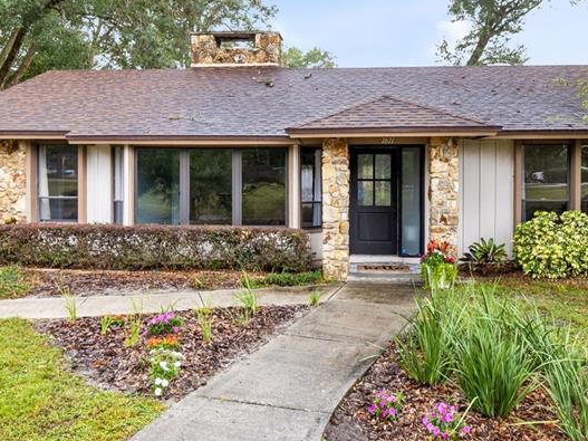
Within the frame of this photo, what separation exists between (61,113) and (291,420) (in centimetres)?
976

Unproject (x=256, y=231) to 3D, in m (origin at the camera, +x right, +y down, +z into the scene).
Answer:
(-0.63, 0.20, 9.07)

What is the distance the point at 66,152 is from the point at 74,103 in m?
1.65

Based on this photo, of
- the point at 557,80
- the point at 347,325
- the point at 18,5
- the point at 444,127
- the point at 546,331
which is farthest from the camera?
the point at 18,5

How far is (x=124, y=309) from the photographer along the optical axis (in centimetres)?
663

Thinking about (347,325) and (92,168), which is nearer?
(347,325)

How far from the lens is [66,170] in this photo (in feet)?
35.3

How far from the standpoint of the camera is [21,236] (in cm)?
951

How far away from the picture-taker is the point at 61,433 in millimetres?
3323

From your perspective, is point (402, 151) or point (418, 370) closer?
point (418, 370)

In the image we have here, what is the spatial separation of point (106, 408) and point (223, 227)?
579 centimetres

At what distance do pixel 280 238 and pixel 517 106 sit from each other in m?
5.45

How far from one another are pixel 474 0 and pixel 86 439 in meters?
24.3

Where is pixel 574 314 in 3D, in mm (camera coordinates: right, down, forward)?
(3472, 1166, 6300)

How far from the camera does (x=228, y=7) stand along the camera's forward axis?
21213 millimetres

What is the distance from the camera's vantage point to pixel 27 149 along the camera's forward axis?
10652 millimetres

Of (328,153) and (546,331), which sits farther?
(328,153)

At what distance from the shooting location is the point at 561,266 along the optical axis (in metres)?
8.65

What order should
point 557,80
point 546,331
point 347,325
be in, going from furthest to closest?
point 557,80 → point 347,325 → point 546,331

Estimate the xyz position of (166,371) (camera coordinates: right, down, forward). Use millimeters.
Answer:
(-984, 1182, 4129)

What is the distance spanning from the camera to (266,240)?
901 centimetres

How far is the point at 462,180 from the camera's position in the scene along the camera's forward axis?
31.9ft

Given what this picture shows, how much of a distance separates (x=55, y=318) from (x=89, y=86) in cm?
832
